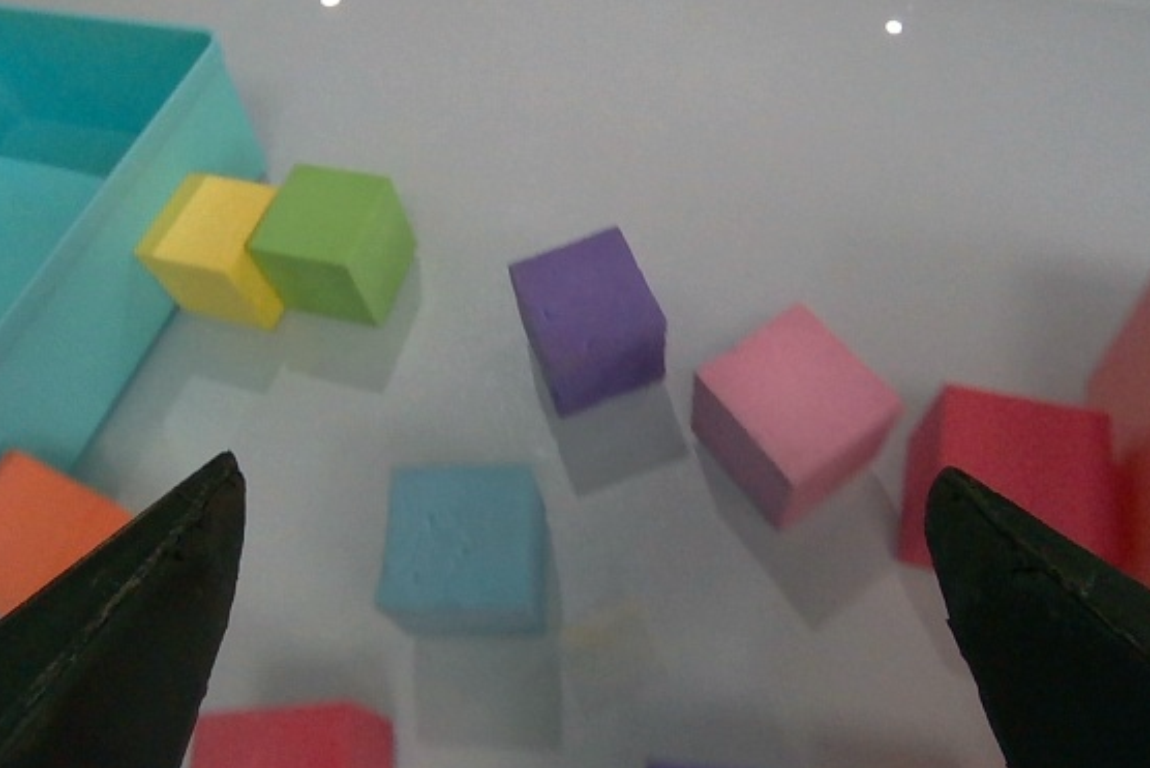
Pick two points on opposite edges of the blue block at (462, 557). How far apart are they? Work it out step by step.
True size ≈ 6.8 cm
Edge pixels: (462, 466), (462, 632)
Size in the image = 632 - 466 = 166 px
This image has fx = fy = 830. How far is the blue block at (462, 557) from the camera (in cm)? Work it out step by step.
Depth = focal length × true size / size in the image = 830 × 6.8 / 166 = 34.0 cm
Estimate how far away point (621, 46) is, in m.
0.57
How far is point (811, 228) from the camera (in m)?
0.46
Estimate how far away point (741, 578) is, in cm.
36.5
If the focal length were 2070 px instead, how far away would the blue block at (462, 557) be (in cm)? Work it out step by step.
Depth = focal length × true size / size in the image = 2070 × 6.8 / 166 = 84.8 cm
